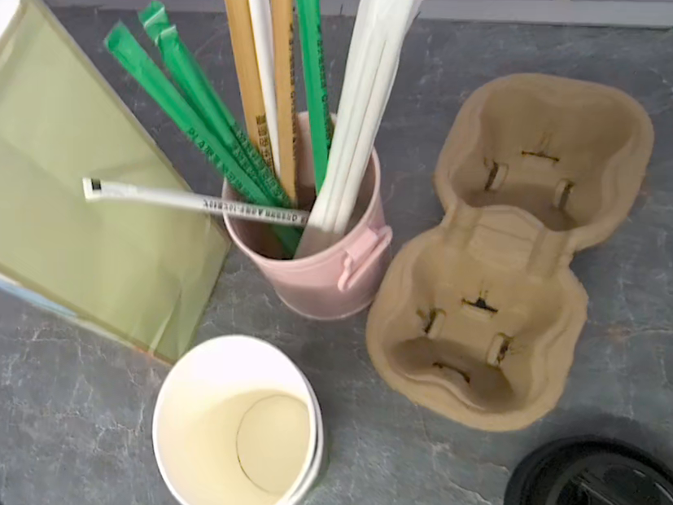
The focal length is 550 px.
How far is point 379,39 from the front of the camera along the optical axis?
0.935 ft

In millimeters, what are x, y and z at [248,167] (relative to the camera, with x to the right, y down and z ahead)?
(-57, -50, 344)

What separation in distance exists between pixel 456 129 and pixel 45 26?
268 mm

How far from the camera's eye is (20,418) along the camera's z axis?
1.401ft

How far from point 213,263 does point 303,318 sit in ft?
0.269

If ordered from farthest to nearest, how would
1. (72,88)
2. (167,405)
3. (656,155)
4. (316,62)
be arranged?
(656,155) → (316,62) → (167,405) → (72,88)

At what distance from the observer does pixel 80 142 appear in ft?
0.849

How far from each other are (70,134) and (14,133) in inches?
1.38

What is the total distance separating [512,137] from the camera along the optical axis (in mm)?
425

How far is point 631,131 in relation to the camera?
38.7 cm

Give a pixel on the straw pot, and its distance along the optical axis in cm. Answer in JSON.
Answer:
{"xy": [316, 265], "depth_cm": 32.3}

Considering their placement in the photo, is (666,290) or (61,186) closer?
(61,186)

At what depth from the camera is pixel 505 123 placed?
1.372 feet

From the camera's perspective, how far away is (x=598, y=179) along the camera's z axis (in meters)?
0.384

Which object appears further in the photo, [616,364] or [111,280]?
[616,364]

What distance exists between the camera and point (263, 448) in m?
0.371

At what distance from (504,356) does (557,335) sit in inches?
1.58

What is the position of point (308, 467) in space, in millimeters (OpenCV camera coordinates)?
(-15, 96, 264)
